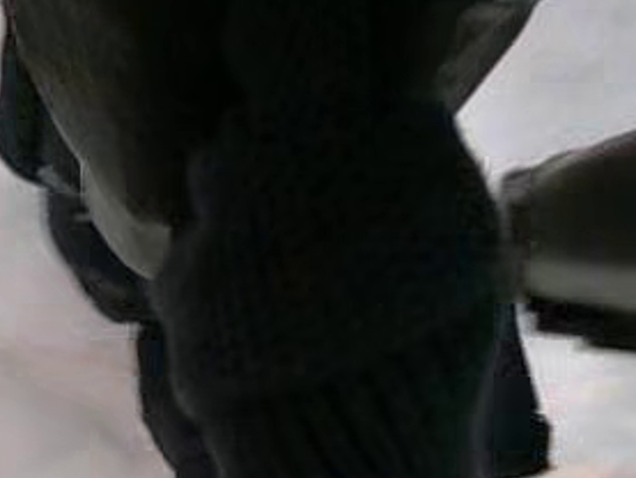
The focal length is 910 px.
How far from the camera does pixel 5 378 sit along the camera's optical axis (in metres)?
0.68

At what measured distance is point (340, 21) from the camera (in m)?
0.06

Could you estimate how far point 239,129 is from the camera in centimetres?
6.1

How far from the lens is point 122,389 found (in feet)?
2.27

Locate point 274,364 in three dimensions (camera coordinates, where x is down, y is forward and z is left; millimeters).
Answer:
(8, 58, 3)

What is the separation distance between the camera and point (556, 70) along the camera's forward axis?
748mm

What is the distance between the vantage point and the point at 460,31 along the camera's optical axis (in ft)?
0.23

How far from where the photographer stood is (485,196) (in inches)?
2.54

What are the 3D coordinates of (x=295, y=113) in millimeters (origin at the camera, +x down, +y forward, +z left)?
(-8, 60, 2)

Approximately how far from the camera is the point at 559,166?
1.145 feet

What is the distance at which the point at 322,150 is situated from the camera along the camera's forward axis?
0.06 m

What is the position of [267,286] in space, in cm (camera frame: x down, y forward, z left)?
(0.3, 5.9, 0.3)
